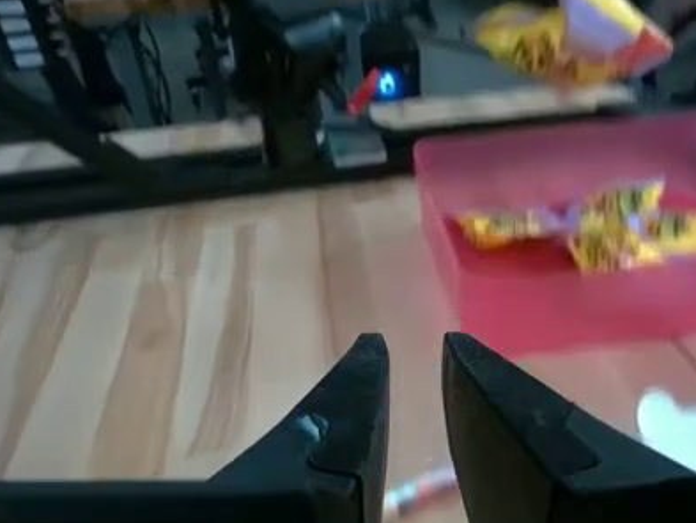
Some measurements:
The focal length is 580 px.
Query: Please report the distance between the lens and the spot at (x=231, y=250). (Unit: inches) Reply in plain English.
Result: The spot at (x=231, y=250) is at a depth of 18.6 inches.
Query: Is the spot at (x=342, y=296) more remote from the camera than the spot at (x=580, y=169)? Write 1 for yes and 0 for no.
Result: 0
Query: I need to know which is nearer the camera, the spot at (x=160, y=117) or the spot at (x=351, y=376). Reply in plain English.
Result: Checking the spot at (x=160, y=117) against the spot at (x=351, y=376), the one with less depth is the spot at (x=351, y=376).
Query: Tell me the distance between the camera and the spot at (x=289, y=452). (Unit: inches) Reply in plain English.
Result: Relative to the camera, the spot at (x=289, y=452) sits at a depth of 2.5 inches.
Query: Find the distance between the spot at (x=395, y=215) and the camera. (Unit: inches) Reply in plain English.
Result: From the viewpoint of this photo, the spot at (x=395, y=215) is 19.6 inches away.
